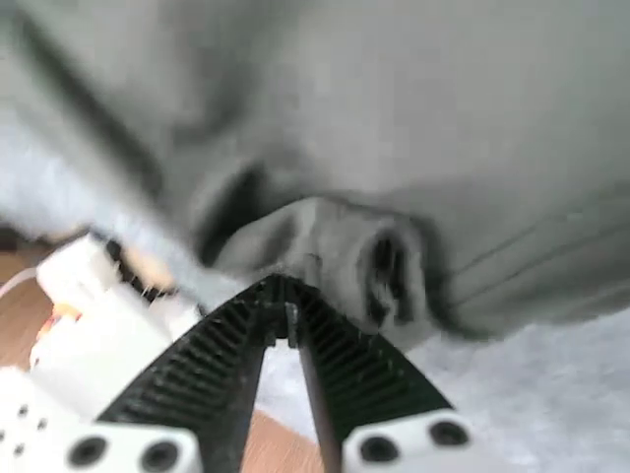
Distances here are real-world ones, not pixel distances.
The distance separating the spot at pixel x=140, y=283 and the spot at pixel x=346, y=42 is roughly 7.1 in.
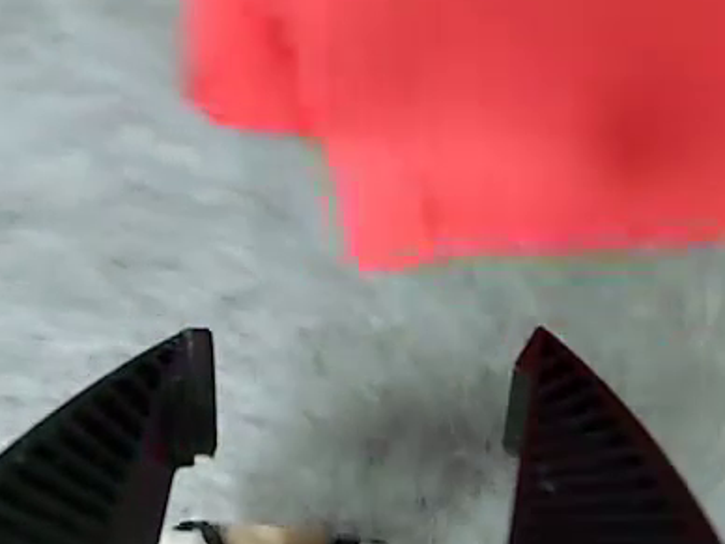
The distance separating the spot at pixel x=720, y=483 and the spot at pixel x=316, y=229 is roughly 5.5 in.
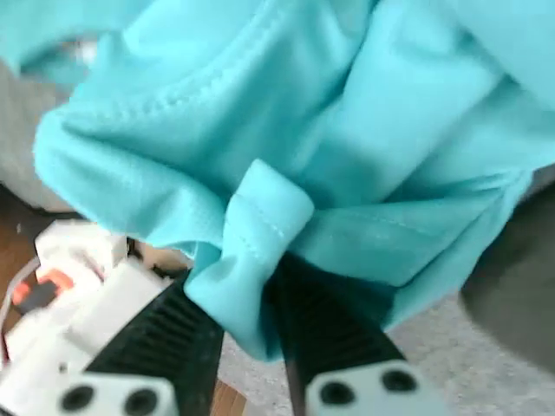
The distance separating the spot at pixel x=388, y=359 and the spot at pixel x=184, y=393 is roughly 1.7 in.
